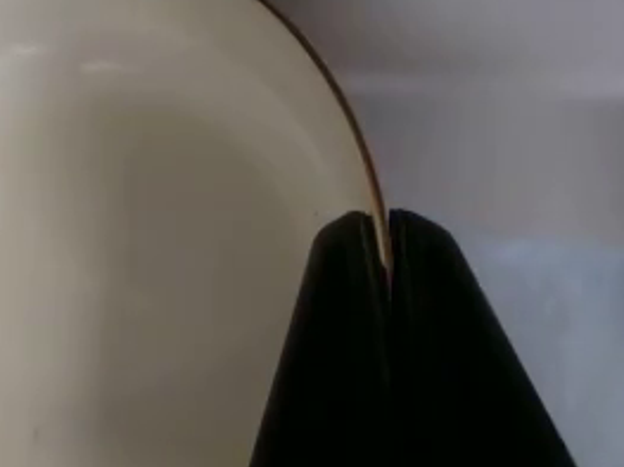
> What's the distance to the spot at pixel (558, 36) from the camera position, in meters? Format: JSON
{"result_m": 0.230}
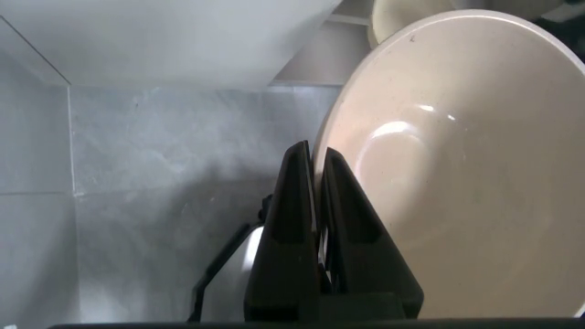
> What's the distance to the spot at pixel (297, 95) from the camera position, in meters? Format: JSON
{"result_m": 0.856}
